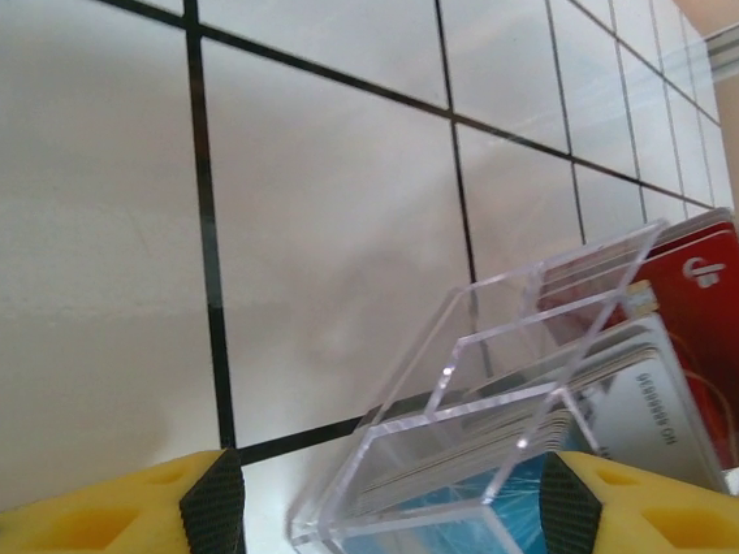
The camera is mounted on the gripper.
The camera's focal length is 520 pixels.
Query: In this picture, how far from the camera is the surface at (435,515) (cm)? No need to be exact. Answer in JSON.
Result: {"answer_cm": 11}
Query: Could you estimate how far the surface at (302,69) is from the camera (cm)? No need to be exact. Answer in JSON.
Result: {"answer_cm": 14}
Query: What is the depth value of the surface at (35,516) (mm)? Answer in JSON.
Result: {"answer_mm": 68}
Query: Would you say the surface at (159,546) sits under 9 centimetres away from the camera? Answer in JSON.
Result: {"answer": true}
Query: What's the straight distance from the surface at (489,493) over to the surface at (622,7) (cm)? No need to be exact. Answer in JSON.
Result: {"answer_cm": 38}
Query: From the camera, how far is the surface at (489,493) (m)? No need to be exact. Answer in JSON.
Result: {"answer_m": 0.11}
